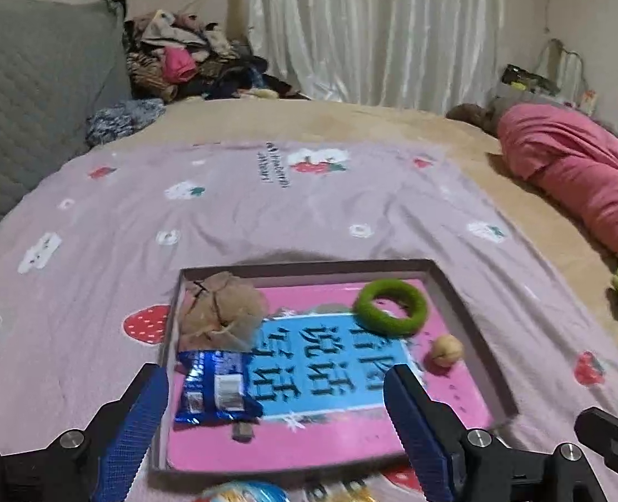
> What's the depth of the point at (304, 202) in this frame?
56.3 centimeters
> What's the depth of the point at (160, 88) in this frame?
137.5 centimeters
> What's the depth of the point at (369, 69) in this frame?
232.7 centimeters
